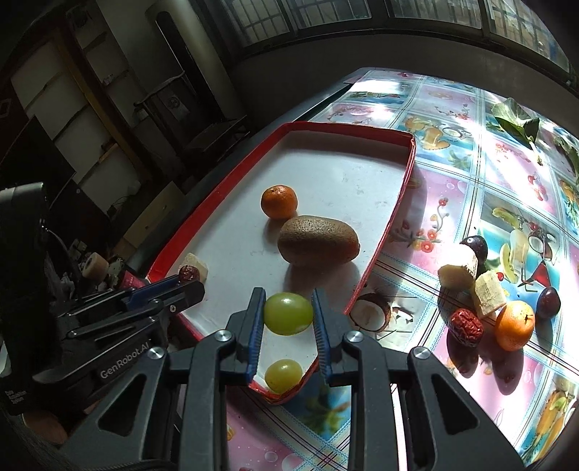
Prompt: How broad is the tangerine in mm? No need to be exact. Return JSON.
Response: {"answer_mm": 37}

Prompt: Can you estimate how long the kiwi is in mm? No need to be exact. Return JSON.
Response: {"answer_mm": 61}

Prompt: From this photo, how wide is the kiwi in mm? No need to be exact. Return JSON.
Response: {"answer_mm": 41}

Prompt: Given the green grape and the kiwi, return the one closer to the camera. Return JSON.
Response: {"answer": "green grape"}

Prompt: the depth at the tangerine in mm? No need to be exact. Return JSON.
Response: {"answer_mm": 209}

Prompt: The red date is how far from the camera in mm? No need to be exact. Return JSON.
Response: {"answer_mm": 101}

